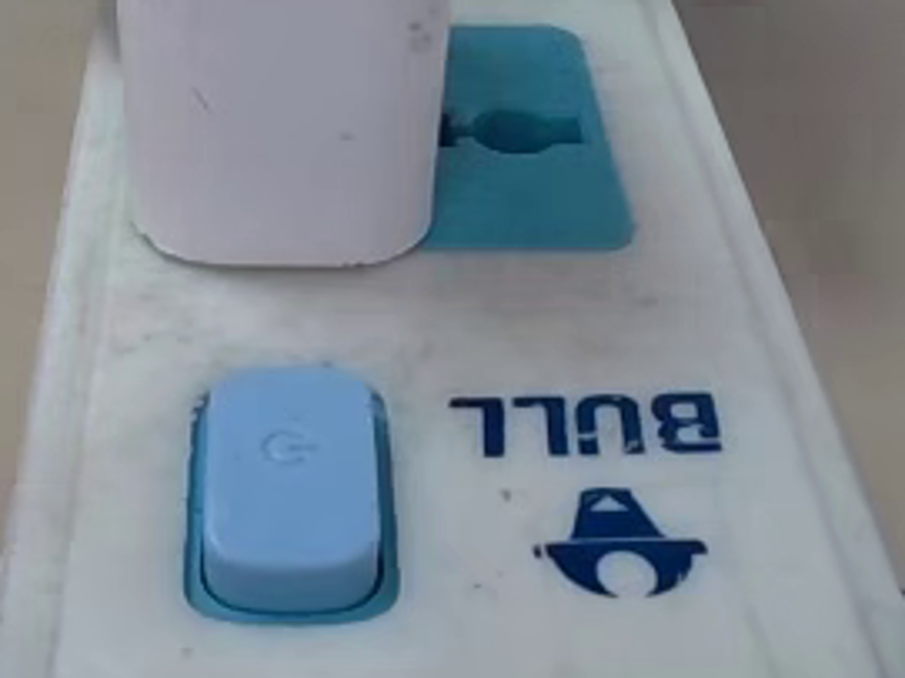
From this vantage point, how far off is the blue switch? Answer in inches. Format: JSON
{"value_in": 3.0}
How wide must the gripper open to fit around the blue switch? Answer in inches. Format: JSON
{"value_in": 0.5}
